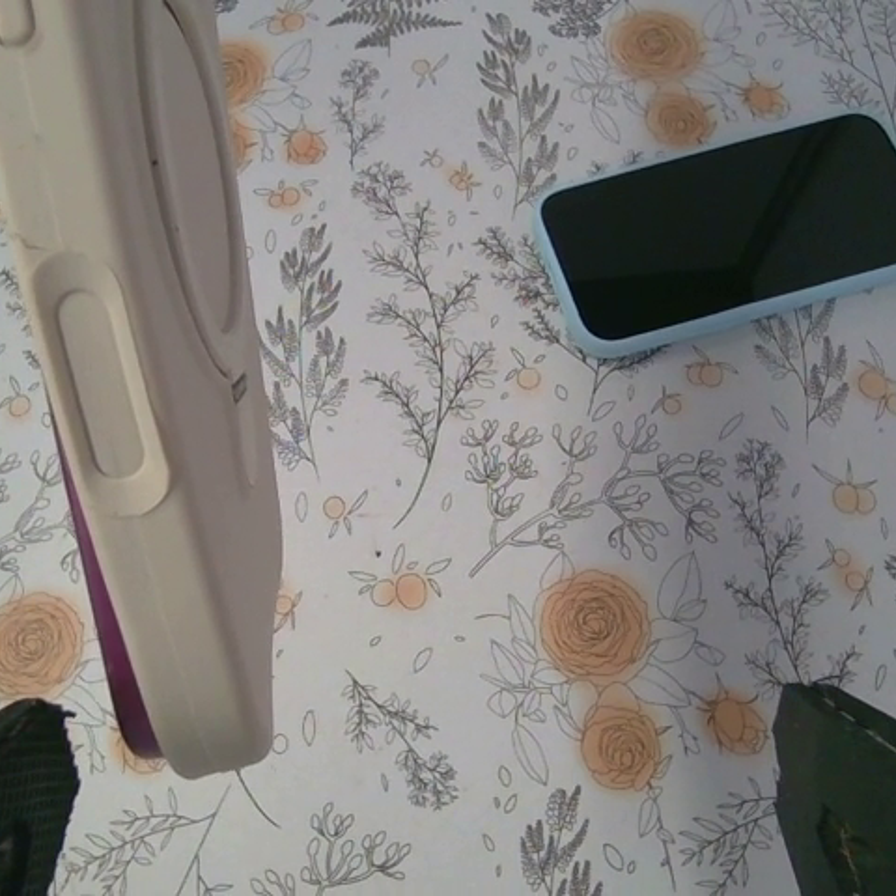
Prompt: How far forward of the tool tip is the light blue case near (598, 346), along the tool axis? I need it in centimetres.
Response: 22.2

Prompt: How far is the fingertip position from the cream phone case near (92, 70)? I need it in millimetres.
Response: 79

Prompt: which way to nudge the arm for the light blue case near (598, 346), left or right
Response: right

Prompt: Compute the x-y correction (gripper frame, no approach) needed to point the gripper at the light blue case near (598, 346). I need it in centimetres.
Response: right: 6.2 and down: 2.1

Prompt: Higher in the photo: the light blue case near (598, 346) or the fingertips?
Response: the light blue case near (598, 346)

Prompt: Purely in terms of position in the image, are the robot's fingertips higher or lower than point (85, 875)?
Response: higher

